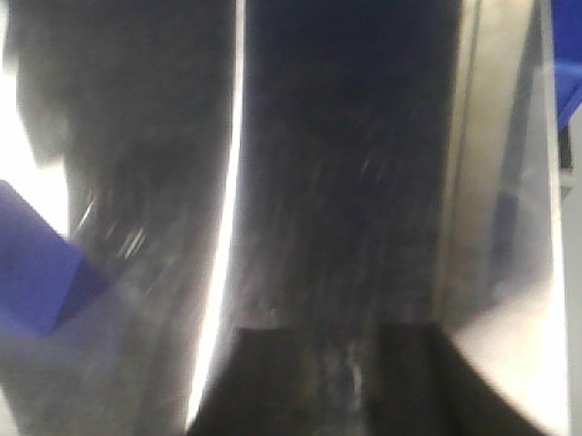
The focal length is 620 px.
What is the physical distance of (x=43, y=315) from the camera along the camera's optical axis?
29.4 cm

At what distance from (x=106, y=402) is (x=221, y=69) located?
0.640 ft

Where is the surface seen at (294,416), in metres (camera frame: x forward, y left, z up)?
(0.087, -0.001, -0.028)

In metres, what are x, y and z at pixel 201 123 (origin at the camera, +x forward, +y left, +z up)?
(0.346, 0.049, 0.053)

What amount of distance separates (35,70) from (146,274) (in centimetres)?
16.6

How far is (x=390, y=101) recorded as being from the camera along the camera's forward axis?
33.7 cm

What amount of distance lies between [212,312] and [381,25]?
20.3 centimetres

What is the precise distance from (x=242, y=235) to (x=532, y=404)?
14.9 cm

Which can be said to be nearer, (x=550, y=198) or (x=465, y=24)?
(x=550, y=198)

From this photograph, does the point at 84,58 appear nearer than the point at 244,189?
No

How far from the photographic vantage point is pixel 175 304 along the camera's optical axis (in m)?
0.290

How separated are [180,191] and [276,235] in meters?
0.059

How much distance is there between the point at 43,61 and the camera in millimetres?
388

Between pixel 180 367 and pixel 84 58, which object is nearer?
pixel 180 367

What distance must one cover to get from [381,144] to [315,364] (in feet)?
0.401

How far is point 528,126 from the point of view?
1.034 ft

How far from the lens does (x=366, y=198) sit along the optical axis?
306 millimetres

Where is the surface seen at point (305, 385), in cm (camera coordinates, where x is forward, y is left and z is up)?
(9.5, -0.2, -2.5)

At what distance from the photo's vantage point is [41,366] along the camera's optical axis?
11.13 inches

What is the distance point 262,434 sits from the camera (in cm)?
8.2

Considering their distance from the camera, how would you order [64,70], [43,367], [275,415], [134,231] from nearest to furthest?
[275,415] < [43,367] < [134,231] < [64,70]

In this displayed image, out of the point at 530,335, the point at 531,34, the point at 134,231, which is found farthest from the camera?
the point at 531,34

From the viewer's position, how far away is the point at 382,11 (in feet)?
1.235
